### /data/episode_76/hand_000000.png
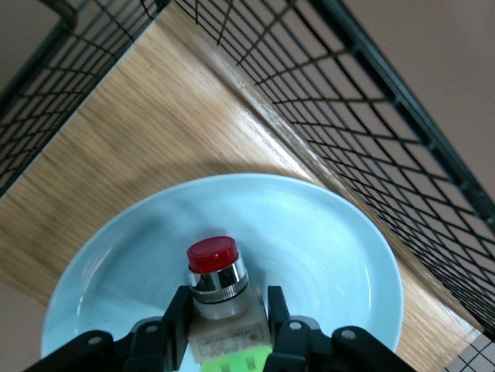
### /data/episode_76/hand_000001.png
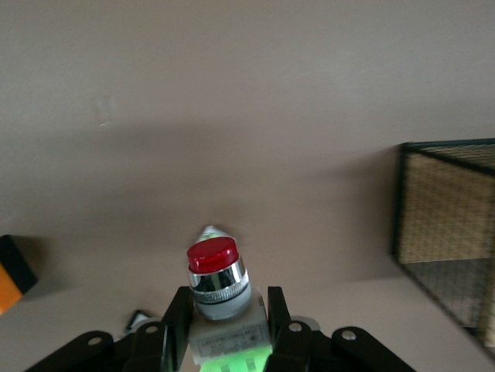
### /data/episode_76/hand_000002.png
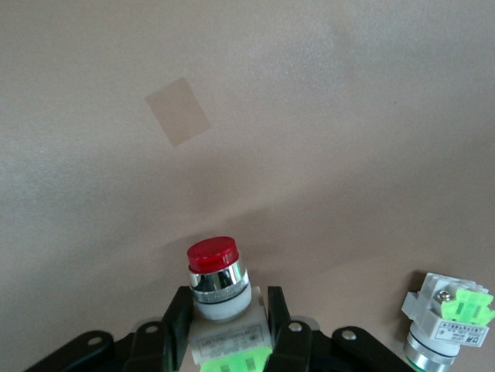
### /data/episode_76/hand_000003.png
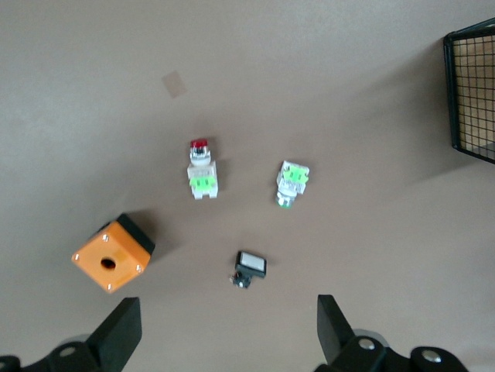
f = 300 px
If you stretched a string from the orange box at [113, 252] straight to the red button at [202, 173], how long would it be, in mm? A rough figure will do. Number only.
168

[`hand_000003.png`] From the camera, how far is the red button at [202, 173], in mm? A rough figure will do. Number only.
413

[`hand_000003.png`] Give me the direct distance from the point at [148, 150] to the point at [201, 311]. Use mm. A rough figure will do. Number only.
303

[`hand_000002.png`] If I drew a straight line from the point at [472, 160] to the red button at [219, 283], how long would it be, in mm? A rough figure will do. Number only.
171

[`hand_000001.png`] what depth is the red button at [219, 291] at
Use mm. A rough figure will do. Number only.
131

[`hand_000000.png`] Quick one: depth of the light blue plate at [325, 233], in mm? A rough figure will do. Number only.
163

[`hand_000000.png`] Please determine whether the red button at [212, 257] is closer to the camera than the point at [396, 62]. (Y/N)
Y

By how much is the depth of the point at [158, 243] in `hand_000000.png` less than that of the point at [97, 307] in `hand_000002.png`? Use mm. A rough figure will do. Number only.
29

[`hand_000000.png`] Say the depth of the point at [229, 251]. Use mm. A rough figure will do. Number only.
135

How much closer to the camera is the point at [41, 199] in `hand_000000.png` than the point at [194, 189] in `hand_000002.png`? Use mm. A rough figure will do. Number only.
32

